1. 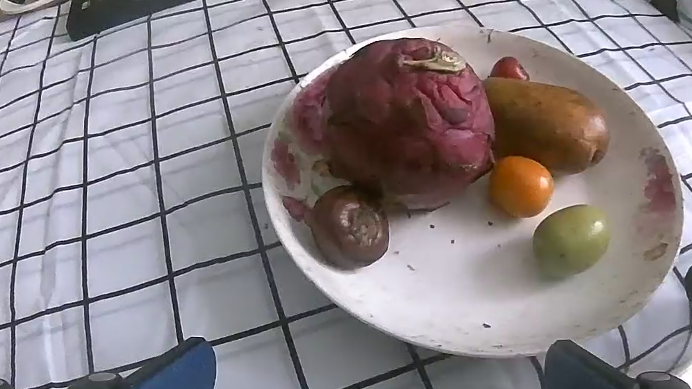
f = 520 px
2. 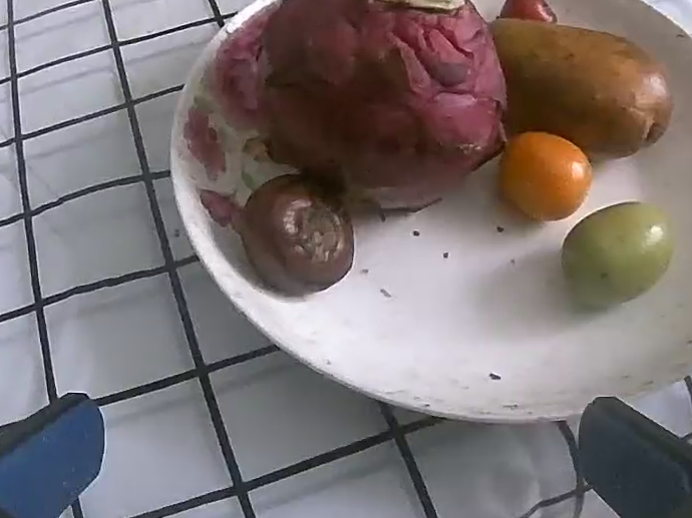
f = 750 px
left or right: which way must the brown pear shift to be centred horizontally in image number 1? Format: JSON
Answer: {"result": "left"}
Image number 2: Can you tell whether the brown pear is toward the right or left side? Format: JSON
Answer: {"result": "right"}
